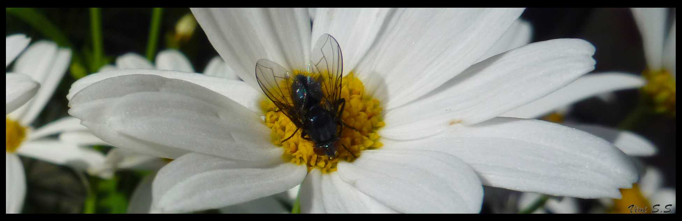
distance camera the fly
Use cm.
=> 5.5 centimeters.
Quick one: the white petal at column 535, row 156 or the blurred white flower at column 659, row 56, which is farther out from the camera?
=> The blurred white flower.
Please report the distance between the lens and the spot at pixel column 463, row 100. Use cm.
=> 5.0 centimeters.
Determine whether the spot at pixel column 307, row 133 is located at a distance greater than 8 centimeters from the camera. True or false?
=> False.
